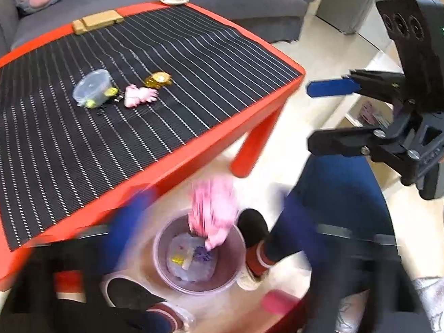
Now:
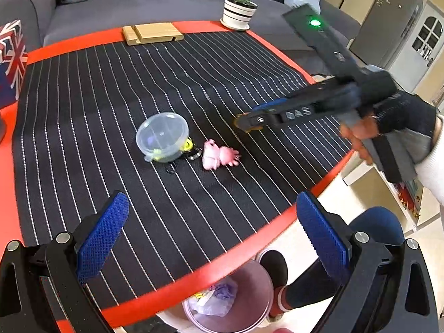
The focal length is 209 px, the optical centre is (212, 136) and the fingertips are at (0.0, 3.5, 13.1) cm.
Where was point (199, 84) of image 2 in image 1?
[131, 50]
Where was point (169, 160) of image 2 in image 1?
[97, 104]
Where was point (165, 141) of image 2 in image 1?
[92, 90]
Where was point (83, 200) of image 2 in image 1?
[37, 150]
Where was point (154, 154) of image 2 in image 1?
[85, 101]
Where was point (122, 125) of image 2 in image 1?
[68, 91]
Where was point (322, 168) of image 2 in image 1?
[249, 99]
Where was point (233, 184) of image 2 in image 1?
[152, 116]
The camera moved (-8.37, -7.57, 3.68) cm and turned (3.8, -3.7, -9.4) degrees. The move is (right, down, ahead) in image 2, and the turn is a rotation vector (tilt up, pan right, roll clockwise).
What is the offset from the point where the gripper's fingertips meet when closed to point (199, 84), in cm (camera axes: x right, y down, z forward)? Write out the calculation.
Same point in image 1: (131, 50)
Lens distortion: too large to triangulate
Estimated depth ≈ 33.1 cm
Right of the camera ≈ -2.0 cm
Down from the camera ≈ -8.4 cm
Offset = (right, down, depth) - fingertips = (-2.0, -8.4, 33.1) - (0.0, 3.5, 13.1) = (-2.0, -11.9, 20.0) cm
If I closed now, would that point be between the fingertips? no
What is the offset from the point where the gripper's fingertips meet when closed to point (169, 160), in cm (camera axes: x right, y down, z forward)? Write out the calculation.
Same point in image 1: (97, 104)
Lens distortion: too large to triangulate
Estimated depth ≈ 22.7 cm
Right of the camera = (x - centre x) × depth / focal length = (169 - 212) × 22.7 / 209 = -4.7 cm
Down from the camera = (y - centre y) × depth / focal length = (160 - 136) × 22.7 / 209 = 2.6 cm
Offset = (right, down, depth) - fingertips = (-4.7, 2.6, 22.7) - (0.0, 3.5, 13.1) = (-4.7, -0.9, 9.6) cm
If I closed now, would that point be between the fingertips? no
